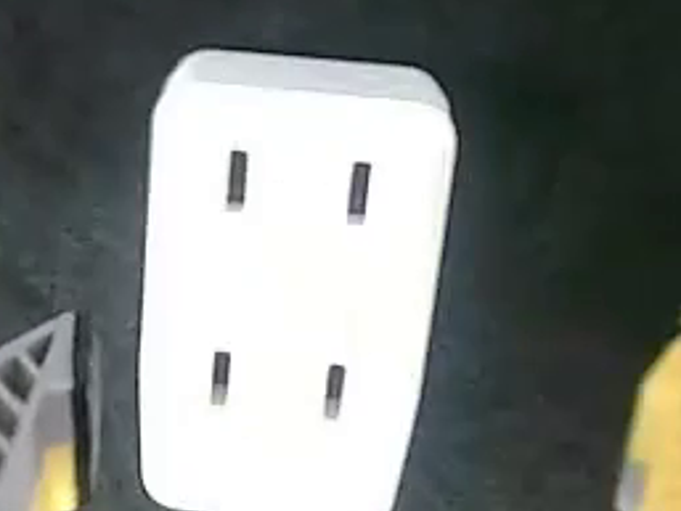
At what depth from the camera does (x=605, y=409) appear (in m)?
0.15

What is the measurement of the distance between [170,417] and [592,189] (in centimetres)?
5.6

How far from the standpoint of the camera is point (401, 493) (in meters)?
0.16

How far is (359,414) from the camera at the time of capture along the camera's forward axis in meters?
0.14

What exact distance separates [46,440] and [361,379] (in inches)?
1.51

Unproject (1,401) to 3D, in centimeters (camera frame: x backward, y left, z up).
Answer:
(-11.2, 3.2, -1.4)

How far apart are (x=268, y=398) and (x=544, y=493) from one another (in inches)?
1.62

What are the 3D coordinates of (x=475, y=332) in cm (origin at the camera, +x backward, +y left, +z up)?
(-15.1, -1.6, -0.9)

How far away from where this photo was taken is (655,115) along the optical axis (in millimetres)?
143

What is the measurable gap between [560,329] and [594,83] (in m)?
0.03

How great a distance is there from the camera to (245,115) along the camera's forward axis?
0.412 feet

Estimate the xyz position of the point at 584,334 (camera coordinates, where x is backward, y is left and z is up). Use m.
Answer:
(-0.151, -0.029, -0.009)

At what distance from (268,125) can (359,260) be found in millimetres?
18

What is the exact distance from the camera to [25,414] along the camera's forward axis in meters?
0.11

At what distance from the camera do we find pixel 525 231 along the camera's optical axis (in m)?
0.15

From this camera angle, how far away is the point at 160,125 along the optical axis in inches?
5.04

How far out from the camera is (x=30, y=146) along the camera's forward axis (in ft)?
0.48

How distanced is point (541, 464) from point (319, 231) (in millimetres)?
47
